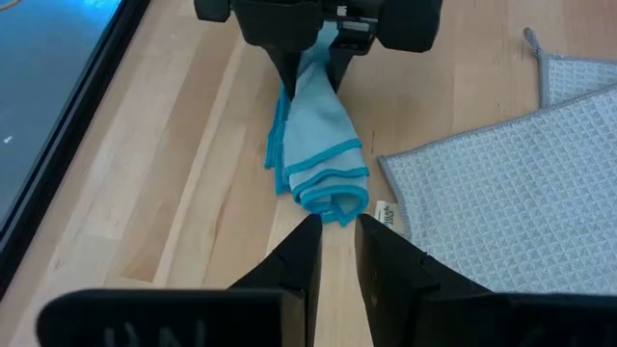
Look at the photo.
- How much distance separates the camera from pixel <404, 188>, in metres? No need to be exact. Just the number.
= 0.25
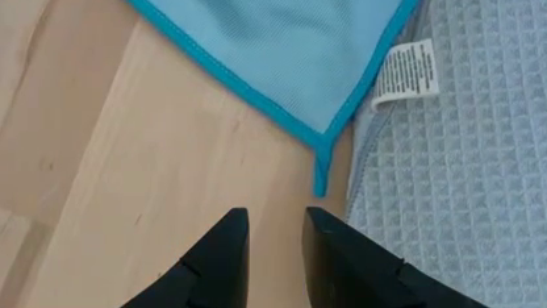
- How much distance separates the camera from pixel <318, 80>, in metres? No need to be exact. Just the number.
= 0.20
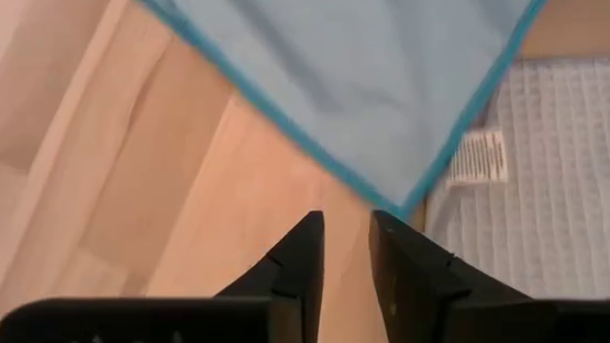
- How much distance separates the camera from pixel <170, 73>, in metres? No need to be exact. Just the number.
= 0.20
